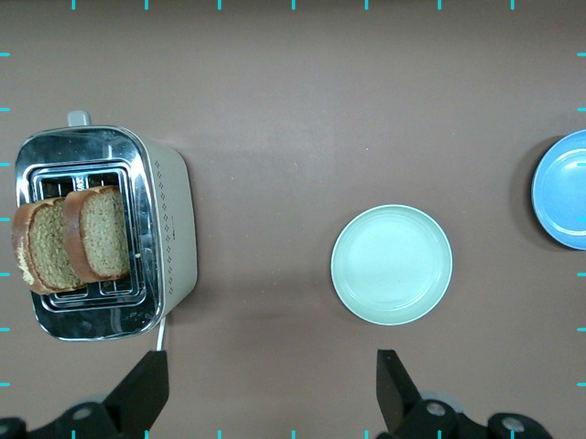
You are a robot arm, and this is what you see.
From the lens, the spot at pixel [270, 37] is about 56.7cm away.
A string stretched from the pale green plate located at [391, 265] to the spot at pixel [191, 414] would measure 42.7cm.
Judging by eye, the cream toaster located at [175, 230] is 47.1cm from the camera.
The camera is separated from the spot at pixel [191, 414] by 60.7cm.
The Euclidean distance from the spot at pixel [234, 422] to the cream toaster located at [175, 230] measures 36.7cm.
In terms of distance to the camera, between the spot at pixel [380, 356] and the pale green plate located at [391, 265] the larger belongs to the pale green plate located at [391, 265].
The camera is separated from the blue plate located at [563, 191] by 58.6cm.
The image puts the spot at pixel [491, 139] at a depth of 58.6cm.
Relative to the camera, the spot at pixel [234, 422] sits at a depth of 61.0cm.
